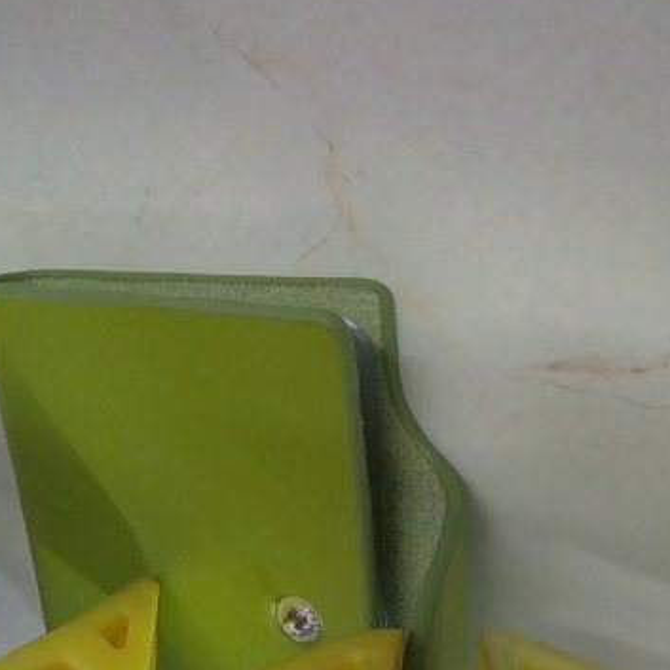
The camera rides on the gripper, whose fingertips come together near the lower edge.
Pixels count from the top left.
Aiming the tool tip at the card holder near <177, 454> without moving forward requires 4 centimetres to the left and 1 centimetre up.
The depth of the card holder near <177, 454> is 12 centimetres.
